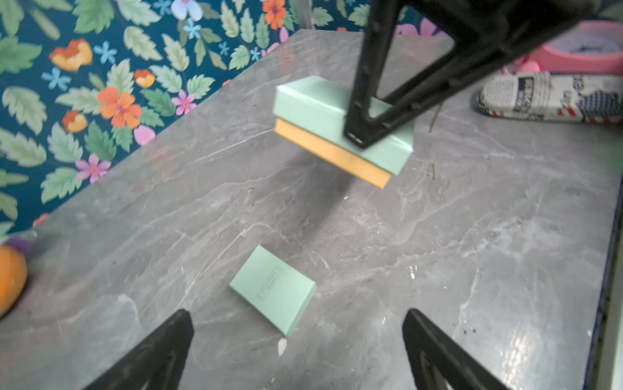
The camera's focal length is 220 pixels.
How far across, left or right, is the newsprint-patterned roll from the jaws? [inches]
12.4 inches to the right
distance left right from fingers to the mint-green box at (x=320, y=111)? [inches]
0.4 inches to the right
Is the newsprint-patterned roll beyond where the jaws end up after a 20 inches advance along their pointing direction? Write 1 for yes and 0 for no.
0
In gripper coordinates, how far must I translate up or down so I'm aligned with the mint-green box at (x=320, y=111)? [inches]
2.8 inches up
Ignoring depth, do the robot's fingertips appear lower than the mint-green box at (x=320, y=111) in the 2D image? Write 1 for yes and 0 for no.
1
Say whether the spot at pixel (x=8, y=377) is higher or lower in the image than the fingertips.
lower
